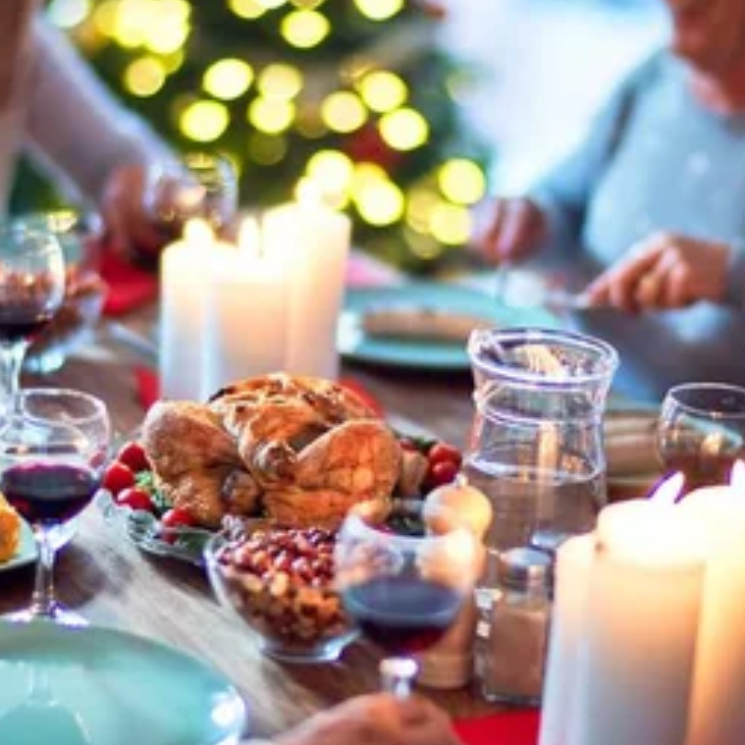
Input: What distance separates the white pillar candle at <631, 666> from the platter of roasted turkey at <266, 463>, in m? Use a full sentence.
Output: The vector from the white pillar candle at <631, 666> to the platter of roasted turkey at <266, 463> has a length of 0.4 m.
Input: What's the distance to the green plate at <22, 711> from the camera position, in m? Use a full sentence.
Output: As far as I can tell, the green plate at <22, 711> is 1.9 m from the camera.
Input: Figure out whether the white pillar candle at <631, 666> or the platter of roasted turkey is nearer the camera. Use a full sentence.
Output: Of the white pillar candle at <631, 666> and the platter of roasted turkey, the one nearer the lens is the white pillar candle.
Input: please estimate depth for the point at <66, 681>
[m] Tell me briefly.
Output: The point at <66, 681> is at a depth of 1.9 m.
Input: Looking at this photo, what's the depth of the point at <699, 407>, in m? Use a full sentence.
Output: Seen from the camera, the point at <699, 407> lies at a depth of 2.1 m.
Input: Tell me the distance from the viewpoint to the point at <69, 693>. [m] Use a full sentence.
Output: The distance from the camera to the point at <69, 693> is 1.9 m.
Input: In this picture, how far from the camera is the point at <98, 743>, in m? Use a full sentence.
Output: From the lens, the point at <98, 743> is about 1.9 m away.
